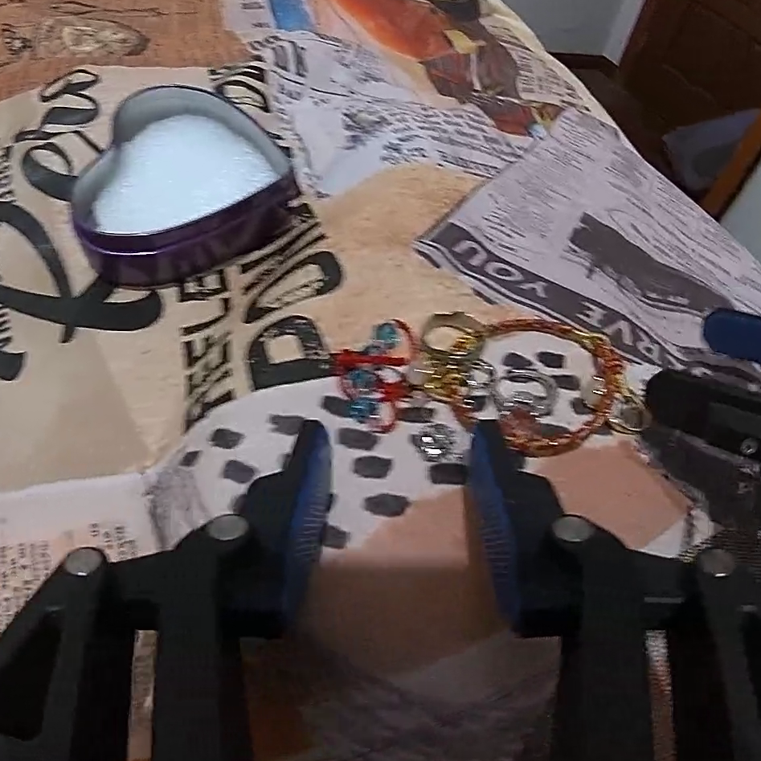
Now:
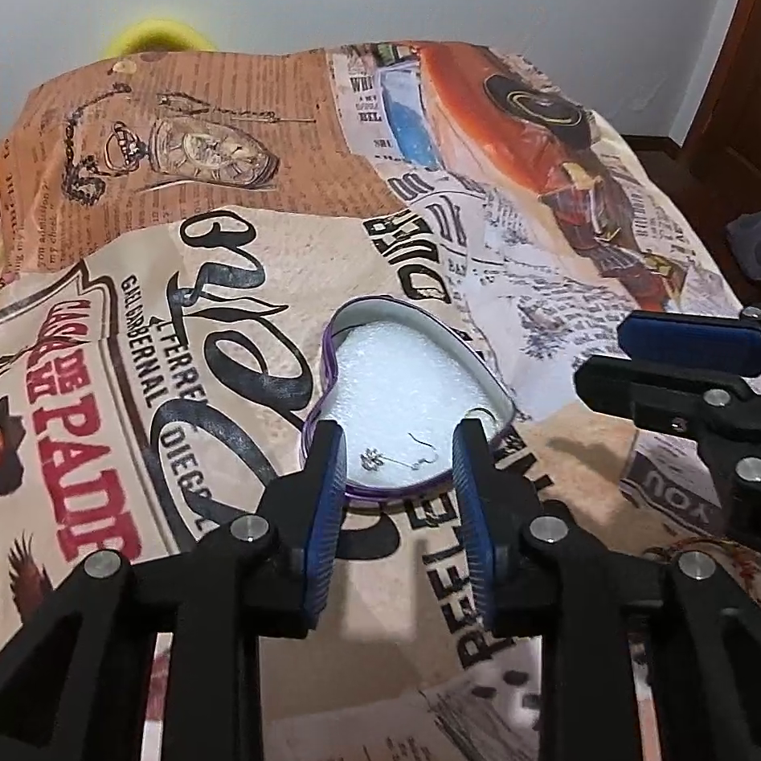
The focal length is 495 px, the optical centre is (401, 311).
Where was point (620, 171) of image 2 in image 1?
[509, 39]
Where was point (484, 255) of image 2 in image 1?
[327, 87]
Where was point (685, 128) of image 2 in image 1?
[620, 48]
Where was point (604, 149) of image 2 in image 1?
[495, 23]
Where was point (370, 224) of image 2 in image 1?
[215, 70]
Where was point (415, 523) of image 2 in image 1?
[182, 297]
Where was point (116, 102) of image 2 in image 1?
[7, 9]
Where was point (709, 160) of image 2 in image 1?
[643, 75]
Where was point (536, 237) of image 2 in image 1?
[394, 79]
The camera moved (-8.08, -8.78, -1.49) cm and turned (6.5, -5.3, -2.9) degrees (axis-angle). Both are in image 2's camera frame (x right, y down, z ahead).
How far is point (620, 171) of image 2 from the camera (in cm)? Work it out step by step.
Same point in image 1: (509, 39)
Lens distortion: too large to triangulate
Depth: about 57.4 cm
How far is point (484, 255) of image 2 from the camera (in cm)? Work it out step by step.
Same point in image 1: (327, 87)
Lens distortion: too large to triangulate
Depth: about 38.2 cm
